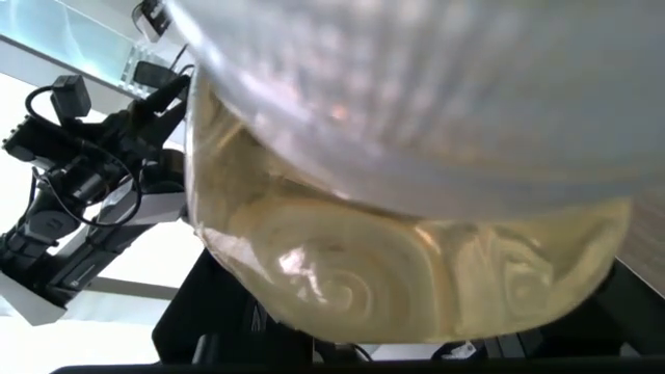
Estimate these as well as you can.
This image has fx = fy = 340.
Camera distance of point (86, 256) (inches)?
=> roughly 22.0 in
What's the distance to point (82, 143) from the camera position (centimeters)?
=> roughly 47.0 cm
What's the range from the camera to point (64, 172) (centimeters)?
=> roughly 47.9 cm
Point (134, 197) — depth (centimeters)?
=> roughly 49.9 cm
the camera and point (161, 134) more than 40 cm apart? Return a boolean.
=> true
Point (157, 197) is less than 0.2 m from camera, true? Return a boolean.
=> false
